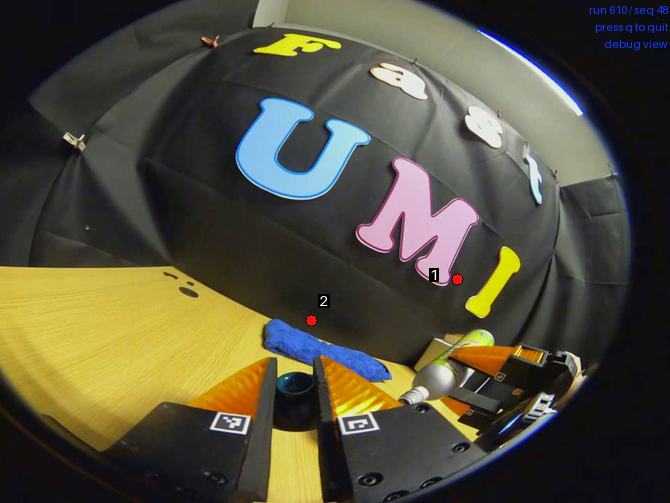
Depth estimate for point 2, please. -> 663 mm
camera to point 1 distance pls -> 712 mm
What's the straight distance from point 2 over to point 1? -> 526 mm
